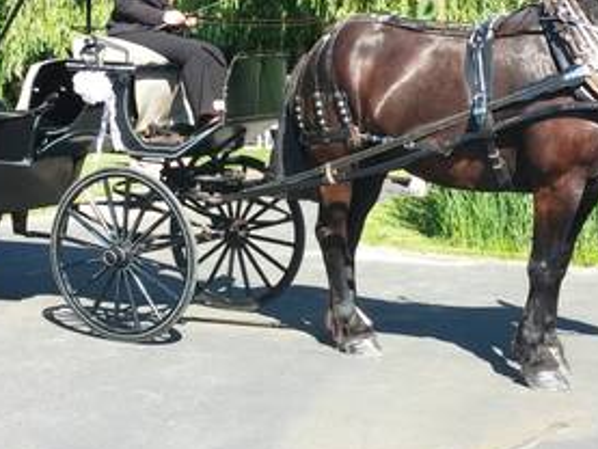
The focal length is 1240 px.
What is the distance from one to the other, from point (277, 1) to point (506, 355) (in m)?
9.93

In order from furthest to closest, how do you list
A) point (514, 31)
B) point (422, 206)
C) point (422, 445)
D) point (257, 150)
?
point (257, 150) > point (422, 206) > point (514, 31) > point (422, 445)

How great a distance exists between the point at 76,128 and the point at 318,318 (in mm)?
1920

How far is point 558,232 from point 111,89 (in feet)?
9.00

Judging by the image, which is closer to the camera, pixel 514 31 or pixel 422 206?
pixel 514 31

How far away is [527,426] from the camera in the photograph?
5.74m

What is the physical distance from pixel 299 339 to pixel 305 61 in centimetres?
164

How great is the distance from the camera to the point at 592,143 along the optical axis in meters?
6.15

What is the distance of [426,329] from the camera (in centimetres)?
769

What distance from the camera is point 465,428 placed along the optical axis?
5.72 meters

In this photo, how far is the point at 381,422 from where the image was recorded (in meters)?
5.84

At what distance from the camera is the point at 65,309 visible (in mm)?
8256

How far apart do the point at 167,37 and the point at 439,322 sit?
2440mm

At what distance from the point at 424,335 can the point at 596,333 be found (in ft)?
3.48

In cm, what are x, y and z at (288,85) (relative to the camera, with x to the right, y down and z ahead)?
(-6, -83, 737)

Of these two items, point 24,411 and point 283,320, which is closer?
point 24,411

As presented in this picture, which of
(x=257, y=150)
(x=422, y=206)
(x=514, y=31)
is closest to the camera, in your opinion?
(x=514, y=31)

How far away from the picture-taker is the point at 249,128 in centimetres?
754

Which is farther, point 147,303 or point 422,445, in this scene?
point 147,303

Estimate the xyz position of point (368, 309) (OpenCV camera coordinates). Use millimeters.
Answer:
(459, 563, 8265)

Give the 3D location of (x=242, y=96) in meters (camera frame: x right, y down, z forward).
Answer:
(-0.33, -0.76, 7.36)

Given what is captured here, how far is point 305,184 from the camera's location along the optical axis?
704cm

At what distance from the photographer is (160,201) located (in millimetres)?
7423
